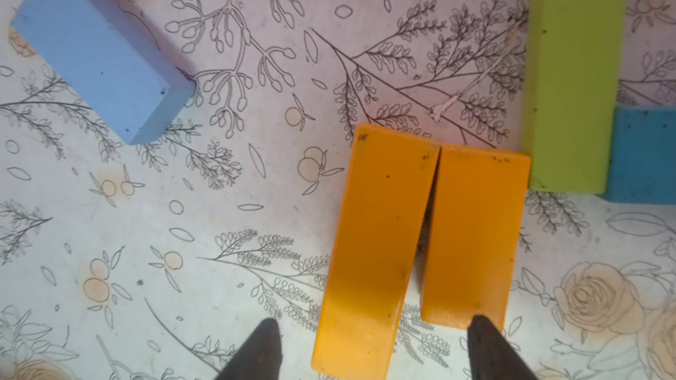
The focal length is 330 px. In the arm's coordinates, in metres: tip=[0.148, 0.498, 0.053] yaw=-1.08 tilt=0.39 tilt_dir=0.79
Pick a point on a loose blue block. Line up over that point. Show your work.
Loose blue block: pixel (97, 53)
Going straight down, the gripper lands at: (382, 296)
Gap right in the picture ≈ -0.104 m
Gap up in the picture ≈ 0.081 m
Picture right, in the arm's axes = (cos(yaw), sin(yaw)) = (cos(-1.08), sin(-1.08)) = (0.471, -0.882)
Picture up, in the arm's axes = (-sin(yaw), cos(yaw)) = (0.882, 0.471)
Move = gap right · picture right + gap up · picture up = -0.104 · (0.471, -0.882) + 0.081 · (0.882, 0.471) = (0.022, 0.130) m
Goal = tip + move = (0.148, 0.498) + (0.022, 0.130) = (0.170, 0.628) m
Length of the move = √(0.022² + 0.130²) = 0.132 m
Lined up before the move (within 0.02 m)? 0.132 ≥ 0.02, so no
